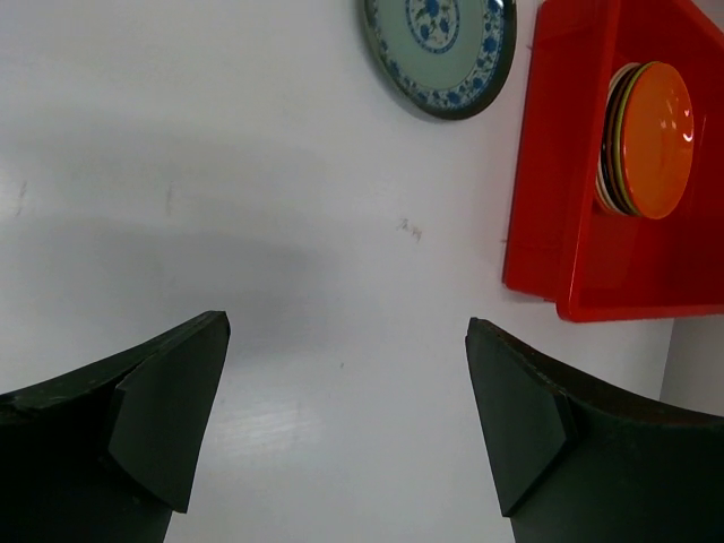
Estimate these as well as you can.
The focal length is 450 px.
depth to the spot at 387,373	347 millimetres
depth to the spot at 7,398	76 millimetres
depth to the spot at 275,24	258 millimetres
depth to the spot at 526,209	388 millimetres
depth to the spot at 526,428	95 millimetres
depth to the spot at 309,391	308 millimetres
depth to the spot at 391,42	302 millimetres
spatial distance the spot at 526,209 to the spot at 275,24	250 millimetres
